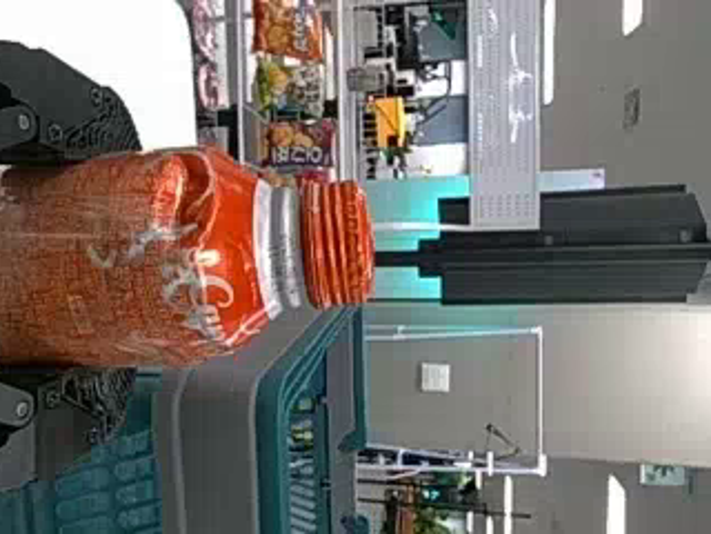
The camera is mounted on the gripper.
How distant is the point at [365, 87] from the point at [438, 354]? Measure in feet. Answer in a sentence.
The point at [365, 87] lies at a distance from the point at [438, 354] of about 4.3 ft.
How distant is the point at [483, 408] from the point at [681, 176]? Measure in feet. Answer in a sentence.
The point at [483, 408] lies at a distance from the point at [681, 176] of about 7.0 ft.
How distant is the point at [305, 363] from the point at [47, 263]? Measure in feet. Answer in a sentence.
The point at [305, 363] lies at a distance from the point at [47, 263] of about 0.5 ft.
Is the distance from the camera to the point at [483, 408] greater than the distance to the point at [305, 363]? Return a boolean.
true
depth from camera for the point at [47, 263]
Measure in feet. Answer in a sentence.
In camera coordinates, the point at [47, 263] has a depth of 0.4 ft.
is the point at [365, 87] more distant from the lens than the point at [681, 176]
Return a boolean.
false
